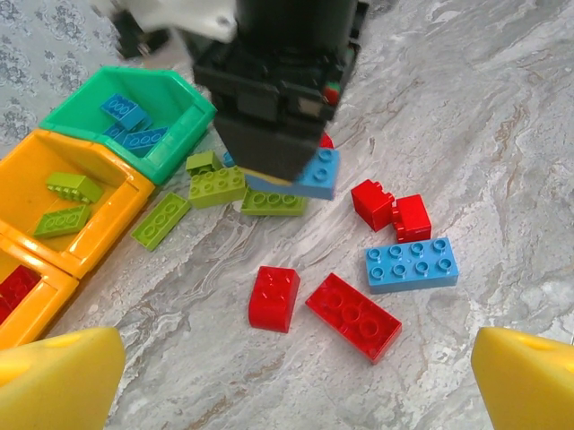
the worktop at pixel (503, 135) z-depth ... 0.325 meters.
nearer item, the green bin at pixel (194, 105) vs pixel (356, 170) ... Pixel (356, 170).
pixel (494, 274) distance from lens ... 0.259 meters.
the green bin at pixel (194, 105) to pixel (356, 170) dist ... 0.211 meters.
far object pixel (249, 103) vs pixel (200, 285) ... Pixel (200, 285).
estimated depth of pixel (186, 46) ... 0.188 meters.
